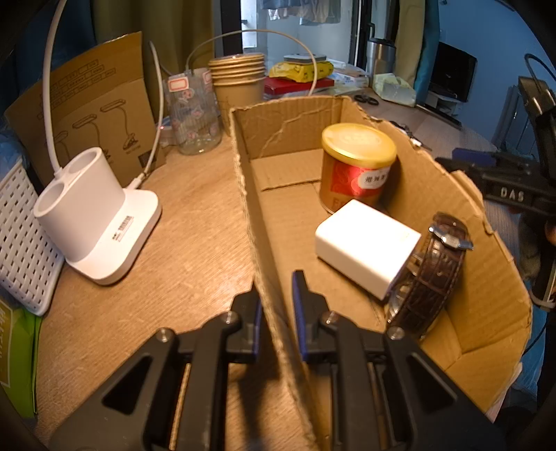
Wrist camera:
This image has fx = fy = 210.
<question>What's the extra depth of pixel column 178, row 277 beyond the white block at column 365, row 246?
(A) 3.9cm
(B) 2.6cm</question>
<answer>B</answer>
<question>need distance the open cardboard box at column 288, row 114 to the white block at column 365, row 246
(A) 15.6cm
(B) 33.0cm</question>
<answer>A</answer>
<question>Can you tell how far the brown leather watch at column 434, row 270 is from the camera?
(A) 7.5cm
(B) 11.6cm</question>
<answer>A</answer>
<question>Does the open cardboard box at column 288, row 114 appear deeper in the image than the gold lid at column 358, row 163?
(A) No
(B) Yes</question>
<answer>B</answer>
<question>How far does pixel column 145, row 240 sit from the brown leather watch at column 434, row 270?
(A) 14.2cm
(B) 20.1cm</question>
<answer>B</answer>
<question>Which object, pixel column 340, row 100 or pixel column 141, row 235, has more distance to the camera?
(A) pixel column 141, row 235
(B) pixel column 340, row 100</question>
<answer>B</answer>
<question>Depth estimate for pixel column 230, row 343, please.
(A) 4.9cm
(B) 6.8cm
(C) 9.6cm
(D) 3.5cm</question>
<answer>B</answer>
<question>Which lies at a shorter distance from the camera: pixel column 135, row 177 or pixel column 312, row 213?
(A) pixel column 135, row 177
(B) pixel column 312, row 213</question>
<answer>B</answer>
